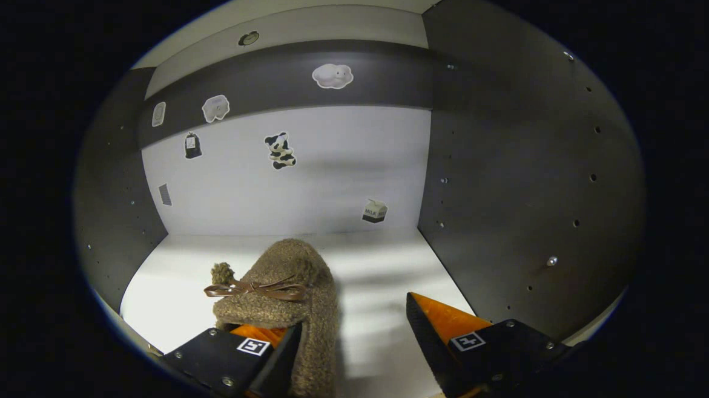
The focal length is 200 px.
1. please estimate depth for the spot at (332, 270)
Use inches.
approximately 9.3 in
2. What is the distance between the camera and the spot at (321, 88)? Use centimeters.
approximately 20.9 cm
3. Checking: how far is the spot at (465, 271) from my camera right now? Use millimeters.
approximately 182 mm
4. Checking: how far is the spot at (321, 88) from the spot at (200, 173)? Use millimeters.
approximately 234 mm
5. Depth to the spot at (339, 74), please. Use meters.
approximately 0.201 m
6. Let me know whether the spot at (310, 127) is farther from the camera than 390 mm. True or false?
false
